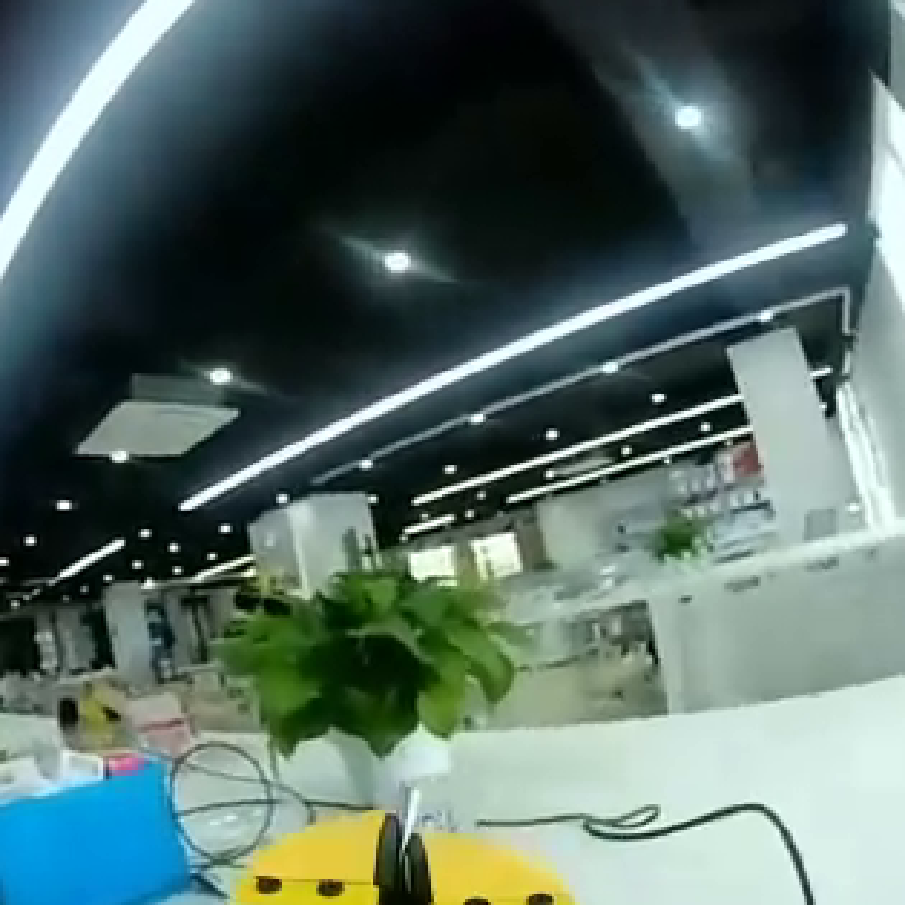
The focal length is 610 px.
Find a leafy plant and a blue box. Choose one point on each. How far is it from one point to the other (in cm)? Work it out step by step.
Leafy plant: pixel (380, 656), depth ≈ 66.5 cm
Blue box: pixel (87, 854), depth ≈ 46.4 cm
Gap in the image plane ≈ 32.9 cm
Depth gap = 66.5 - 46.4 = 20.1 cm
Distance = √(gap in the image plane² + depth gap²) = √(32.9² + 20.1²) = 38.6 cm
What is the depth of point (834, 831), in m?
0.370
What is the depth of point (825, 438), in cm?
432.6
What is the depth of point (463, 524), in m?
5.006
